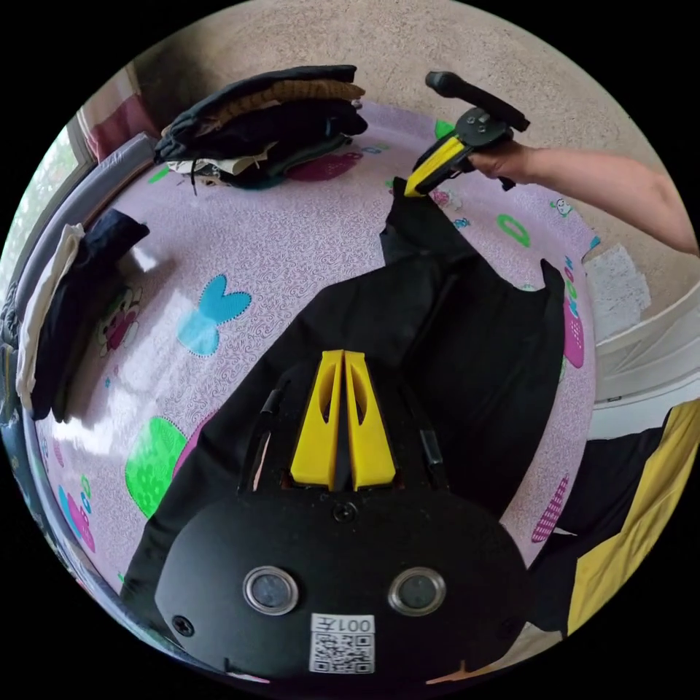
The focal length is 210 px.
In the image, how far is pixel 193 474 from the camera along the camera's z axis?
110 millimetres

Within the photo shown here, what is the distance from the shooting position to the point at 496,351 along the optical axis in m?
0.167

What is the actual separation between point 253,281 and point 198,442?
14.8cm

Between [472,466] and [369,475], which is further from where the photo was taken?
[472,466]

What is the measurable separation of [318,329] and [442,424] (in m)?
0.123

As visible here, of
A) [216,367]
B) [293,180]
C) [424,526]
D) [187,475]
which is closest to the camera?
[424,526]

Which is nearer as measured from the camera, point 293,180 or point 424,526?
point 424,526

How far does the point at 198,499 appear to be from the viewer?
0.351ft

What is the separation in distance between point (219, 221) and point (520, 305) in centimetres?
38.6

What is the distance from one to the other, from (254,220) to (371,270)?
0.161 metres

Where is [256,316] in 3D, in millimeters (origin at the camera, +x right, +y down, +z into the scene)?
(-84, -34, 166)

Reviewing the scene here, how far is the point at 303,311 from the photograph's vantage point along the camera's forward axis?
6.49 inches

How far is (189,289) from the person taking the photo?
0.560ft

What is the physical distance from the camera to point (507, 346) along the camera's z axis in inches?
6.64

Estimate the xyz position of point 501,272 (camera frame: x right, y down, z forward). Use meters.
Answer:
(0.186, -0.104, 0.206)

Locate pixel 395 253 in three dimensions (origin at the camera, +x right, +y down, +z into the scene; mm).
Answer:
(43, -103, 191)

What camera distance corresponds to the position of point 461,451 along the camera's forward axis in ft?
0.457

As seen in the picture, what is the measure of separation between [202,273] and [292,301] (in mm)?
118

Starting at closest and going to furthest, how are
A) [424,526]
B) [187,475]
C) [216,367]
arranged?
[424,526] < [187,475] < [216,367]

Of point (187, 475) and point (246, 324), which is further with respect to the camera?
point (246, 324)

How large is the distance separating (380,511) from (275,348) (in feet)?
0.443

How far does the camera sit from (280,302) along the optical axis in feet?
0.564

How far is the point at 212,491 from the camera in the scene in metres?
0.110
